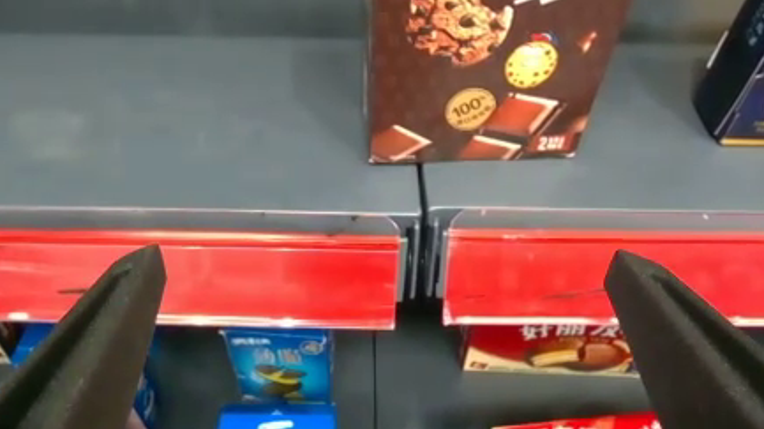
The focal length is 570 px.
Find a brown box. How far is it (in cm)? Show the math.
Position in the image: (494, 36)
Edge pixels: (369, 64), (606, 64)
Size in pixels = 606 - 369 = 237 px
Real size ~ 9.6 cm
Depth = focal length * real size / size in pixels = 570 * 9.6 / 237 = 23.1 cm
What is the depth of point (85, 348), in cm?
9.2
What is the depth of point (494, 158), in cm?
25.7
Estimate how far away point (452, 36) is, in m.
0.218
